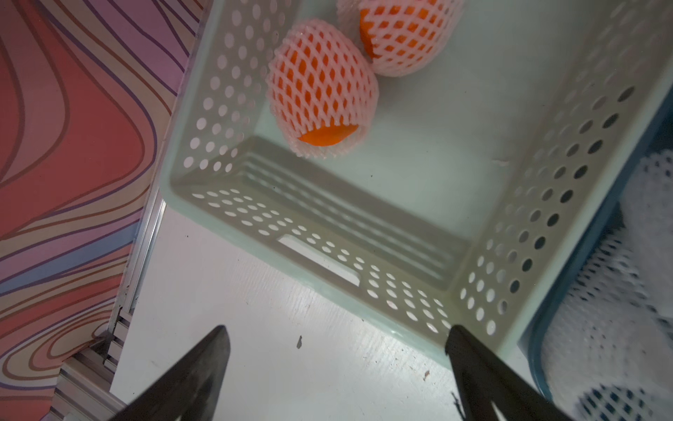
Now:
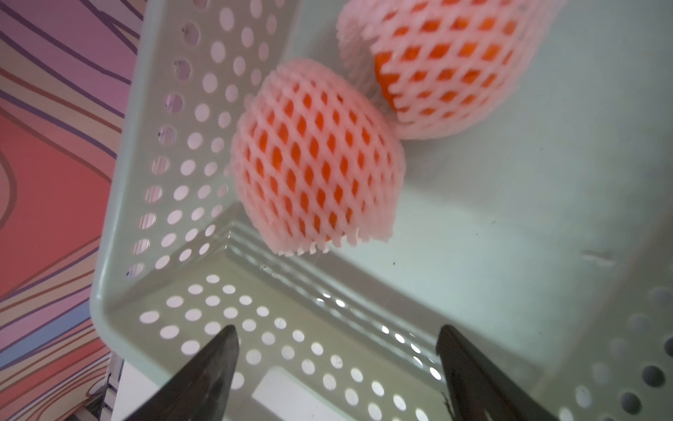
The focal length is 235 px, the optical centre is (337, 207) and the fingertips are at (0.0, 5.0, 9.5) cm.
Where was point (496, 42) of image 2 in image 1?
[425, 6]
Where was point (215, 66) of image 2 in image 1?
[253, 21]
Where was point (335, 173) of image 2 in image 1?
[337, 75]
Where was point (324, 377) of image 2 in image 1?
[322, 247]
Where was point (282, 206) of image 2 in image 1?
[303, 98]
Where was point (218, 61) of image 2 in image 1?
[255, 18]
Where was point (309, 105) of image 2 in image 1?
[322, 36]
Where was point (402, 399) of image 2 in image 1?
[377, 268]
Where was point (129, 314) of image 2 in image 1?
[185, 191]
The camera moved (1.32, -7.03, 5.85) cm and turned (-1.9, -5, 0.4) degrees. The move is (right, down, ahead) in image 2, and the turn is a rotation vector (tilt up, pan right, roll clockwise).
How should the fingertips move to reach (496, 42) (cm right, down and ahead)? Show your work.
In image 1: (425, 6)
Lens distortion: small, but non-square pixels can throw off triangulation
Estimated depth ≈ 8.0 cm
Right of the camera ≈ 5.5 cm
Down from the camera ≈ -5.3 cm
Offset = (right, down, depth) - fingertips = (5.5, -5.3, 8.0) - (0.0, 5.0, 9.5) = (5.5, -10.3, -1.5) cm
Between the fingers? no
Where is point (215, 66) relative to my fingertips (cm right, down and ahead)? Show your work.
In image 1: (253, 21)
Lens distortion: small
Without the rotation = (253, 21) rotated by (1.9, 5, -0.4) degrees = (272, 14)
Shift in x = 272 - 215 = 57 px
Pixels from centre = 272 - 337 = -65 px
Depth = (focal length × move right - pixels from centre × move ahead) / shift = (235 × 1.32 - (-65) × 5.85) / 57 = (310.2 - (-380.25)) / 57 = 690.45 / 57 = 12.1 cm
Right of the camera ≈ -6.3 cm
Down from the camera ≈ -6.8 cm
Offset = (right, down, depth) - fingertips = (-6.3, -6.8, 12.1) - (0.0, 5.0, 9.5) = (-6.3, -11.8, 2.6) cm
Between the fingers? no
